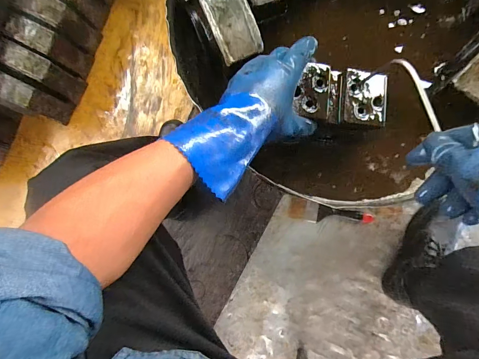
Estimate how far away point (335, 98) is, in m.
0.393
